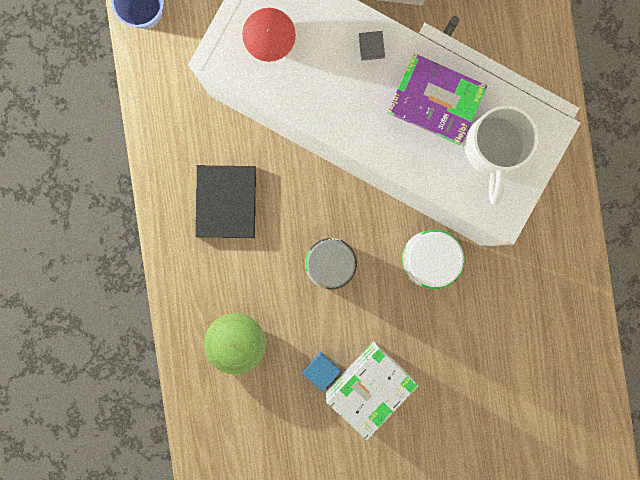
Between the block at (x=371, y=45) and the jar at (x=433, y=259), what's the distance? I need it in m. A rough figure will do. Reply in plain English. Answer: distance from the block at (x=371, y=45) to the jar at (x=433, y=259) is roughly 0.3 metres
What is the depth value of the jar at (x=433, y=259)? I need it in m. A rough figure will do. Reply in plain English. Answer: From the lens, the jar at (x=433, y=259) is about 1.9 metres away.
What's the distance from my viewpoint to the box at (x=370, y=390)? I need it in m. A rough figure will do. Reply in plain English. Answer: Looking through the camera, the box at (x=370, y=390) is about 1.9 metres away.
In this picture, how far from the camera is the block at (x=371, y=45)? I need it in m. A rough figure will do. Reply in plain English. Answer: The z-distance from the camera to the block at (x=371, y=45) is 1.8 metres.
